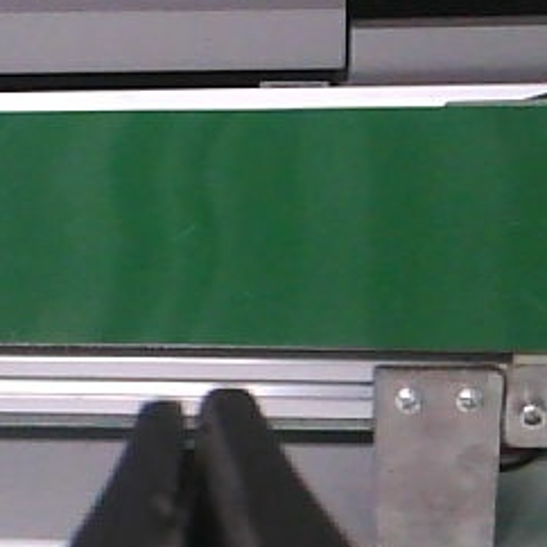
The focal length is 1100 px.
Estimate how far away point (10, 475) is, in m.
0.36
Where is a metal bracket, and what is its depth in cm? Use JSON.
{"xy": [437, 414], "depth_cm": 29.2}
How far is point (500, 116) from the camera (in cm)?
40.3
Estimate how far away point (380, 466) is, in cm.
30.3
